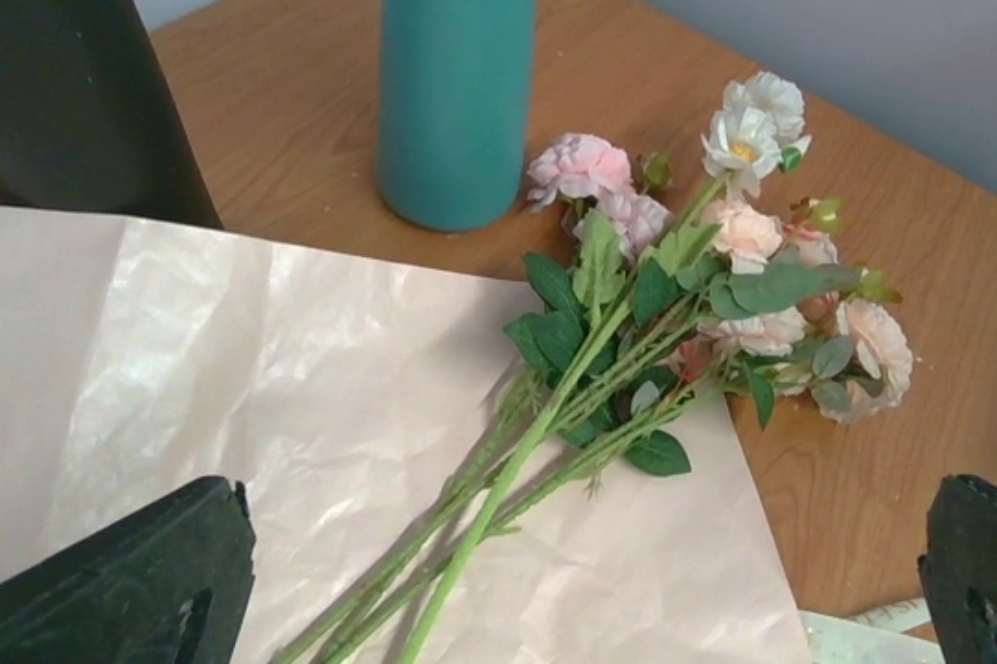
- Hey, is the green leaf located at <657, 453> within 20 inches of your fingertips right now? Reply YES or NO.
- YES.
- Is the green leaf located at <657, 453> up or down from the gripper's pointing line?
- Down.
